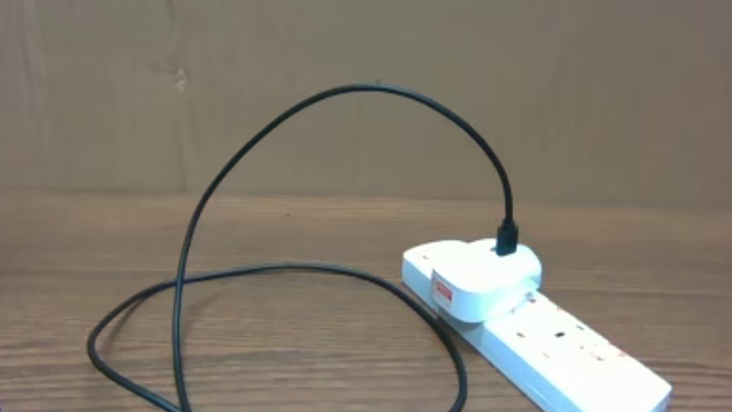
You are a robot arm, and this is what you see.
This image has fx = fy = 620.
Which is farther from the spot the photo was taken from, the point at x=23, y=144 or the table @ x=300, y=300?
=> the point at x=23, y=144
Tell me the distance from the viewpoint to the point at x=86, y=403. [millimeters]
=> about 350 millimeters
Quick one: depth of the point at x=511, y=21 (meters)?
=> about 0.568 meters
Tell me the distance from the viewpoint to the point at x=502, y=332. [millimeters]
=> about 384 millimeters
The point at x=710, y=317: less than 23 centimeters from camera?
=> no
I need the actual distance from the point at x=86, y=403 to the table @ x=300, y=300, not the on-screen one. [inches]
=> about 6.4 inches
